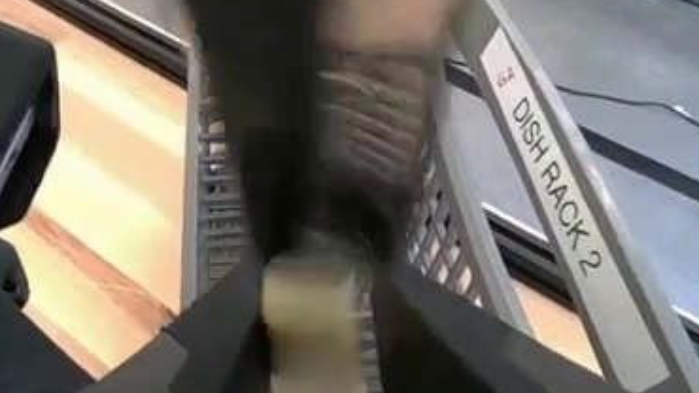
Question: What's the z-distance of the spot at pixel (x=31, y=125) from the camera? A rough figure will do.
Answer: 0.16 metres.

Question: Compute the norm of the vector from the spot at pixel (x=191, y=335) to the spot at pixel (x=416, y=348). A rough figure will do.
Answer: 0.03 metres.

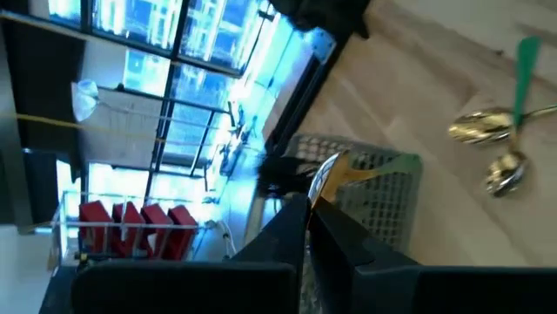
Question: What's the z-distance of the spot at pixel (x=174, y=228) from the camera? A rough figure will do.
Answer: 3.54 metres.

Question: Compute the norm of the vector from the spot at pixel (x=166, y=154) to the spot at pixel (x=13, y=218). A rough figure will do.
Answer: 1.93 metres.

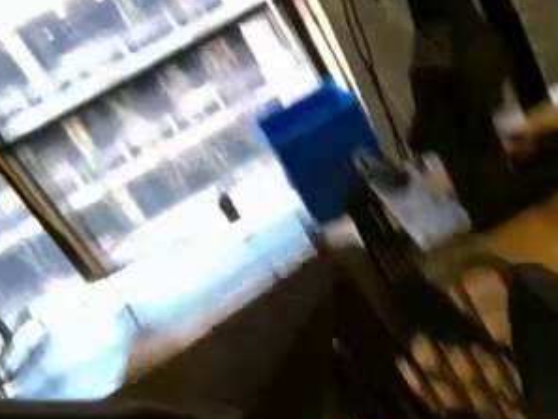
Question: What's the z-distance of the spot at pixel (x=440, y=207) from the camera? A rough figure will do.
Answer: 0.55 metres.

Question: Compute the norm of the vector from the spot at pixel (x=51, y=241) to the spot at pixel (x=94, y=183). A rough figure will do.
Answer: 0.36 metres.

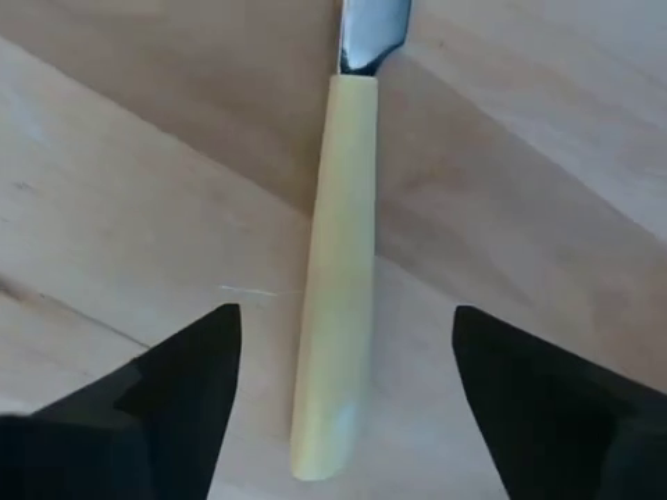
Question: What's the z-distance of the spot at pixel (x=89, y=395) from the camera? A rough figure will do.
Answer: 0.06 metres.

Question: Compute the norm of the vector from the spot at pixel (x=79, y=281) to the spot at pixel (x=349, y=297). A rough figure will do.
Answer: 0.07 metres.

